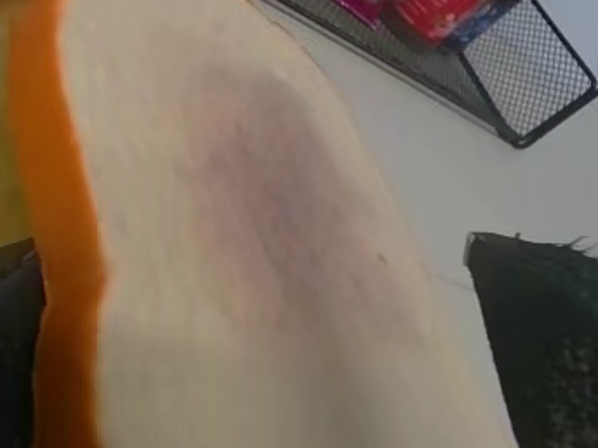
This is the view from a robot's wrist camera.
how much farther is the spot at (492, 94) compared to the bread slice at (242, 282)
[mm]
428 millimetres.
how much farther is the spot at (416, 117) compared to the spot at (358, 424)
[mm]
292 millimetres.
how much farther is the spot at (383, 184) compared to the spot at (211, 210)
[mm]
60 millimetres.
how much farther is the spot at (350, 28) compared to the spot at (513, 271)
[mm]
316 millimetres.
